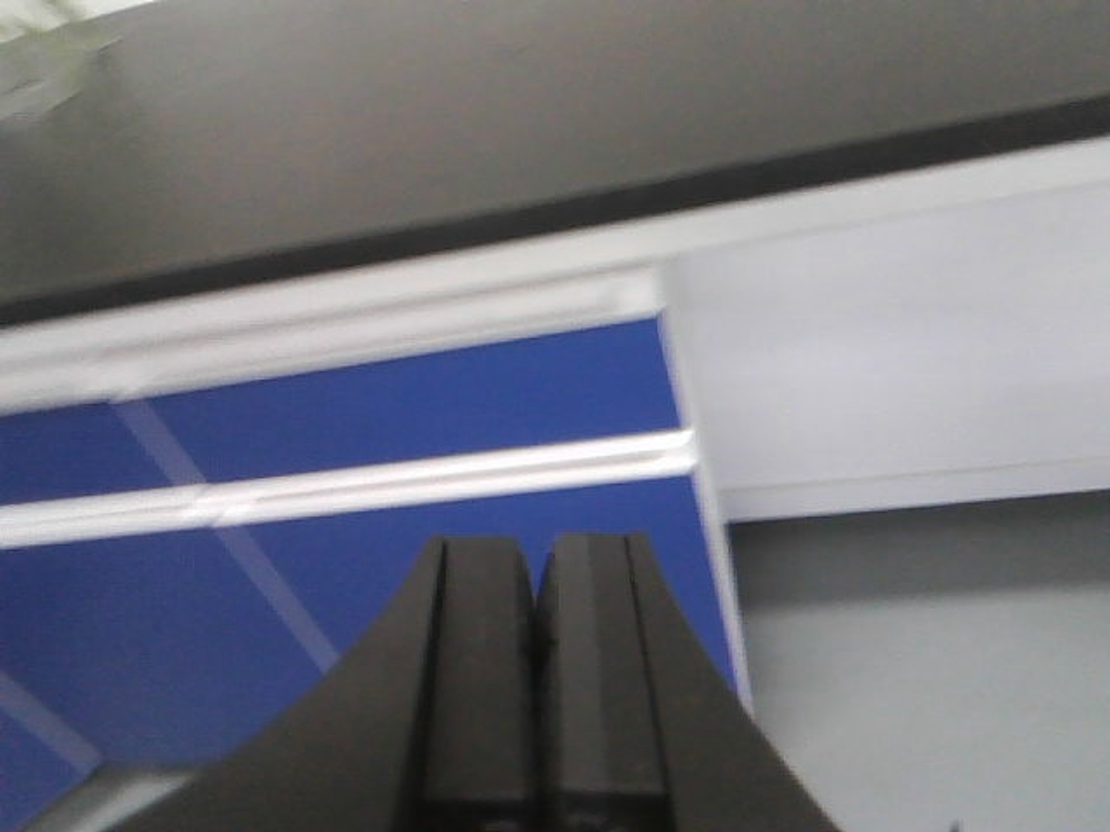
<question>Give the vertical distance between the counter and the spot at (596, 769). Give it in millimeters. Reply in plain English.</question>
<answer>Measured up from the counter, the spot at (596, 769) is at 157 millimeters.</answer>
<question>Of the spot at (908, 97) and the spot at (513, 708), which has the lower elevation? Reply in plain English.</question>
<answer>The one that's lower is the spot at (908, 97).</answer>
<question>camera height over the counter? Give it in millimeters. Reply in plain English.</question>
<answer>The camera is 233 millimeters above the counter.</answer>
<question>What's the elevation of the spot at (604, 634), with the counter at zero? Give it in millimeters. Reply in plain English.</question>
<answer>The spot at (604, 634) is 148 millimeters above the counter.</answer>
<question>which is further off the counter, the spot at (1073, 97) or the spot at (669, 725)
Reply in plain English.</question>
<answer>The one that's higher is the spot at (669, 725).</answer>
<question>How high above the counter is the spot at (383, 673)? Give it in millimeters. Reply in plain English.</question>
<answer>Relative to the counter, the height of the spot at (383, 673) is 159 millimeters.</answer>
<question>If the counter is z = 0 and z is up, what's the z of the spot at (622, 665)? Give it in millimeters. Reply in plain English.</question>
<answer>Relative to the counter, the height of the spot at (622, 665) is 150 millimeters.</answer>
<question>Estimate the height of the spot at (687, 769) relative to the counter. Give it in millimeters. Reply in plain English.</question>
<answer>Relative to the counter, the height of the spot at (687, 769) is 157 millimeters.</answer>
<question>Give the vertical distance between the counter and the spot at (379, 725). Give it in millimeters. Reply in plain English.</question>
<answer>Relative to the counter, the height of the spot at (379, 725) is 164 millimeters.</answer>
